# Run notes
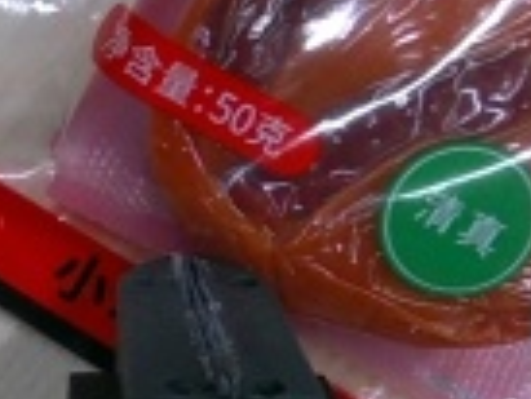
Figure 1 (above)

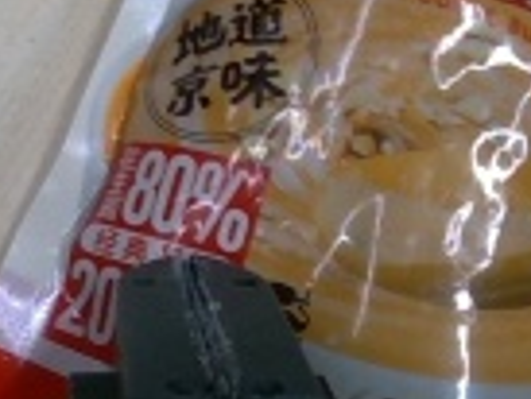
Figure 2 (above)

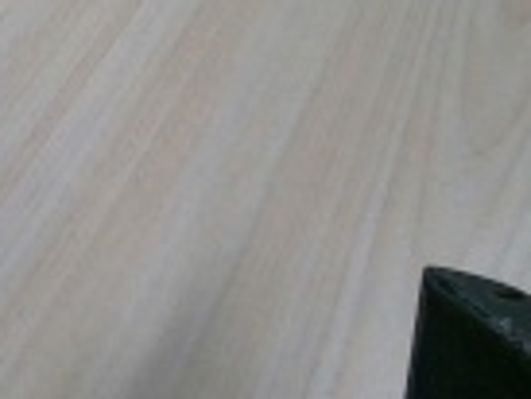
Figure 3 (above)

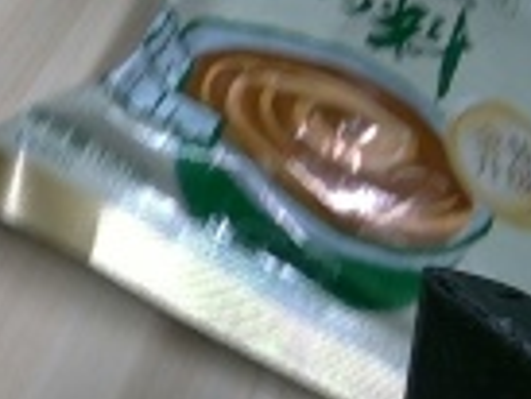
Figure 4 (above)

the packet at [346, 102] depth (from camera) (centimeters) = 17
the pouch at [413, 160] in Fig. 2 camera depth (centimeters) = 11
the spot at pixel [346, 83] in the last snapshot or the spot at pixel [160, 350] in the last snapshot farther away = spot at pixel [346, 83] in the last snapshot
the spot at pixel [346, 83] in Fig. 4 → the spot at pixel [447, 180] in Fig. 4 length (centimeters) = 3
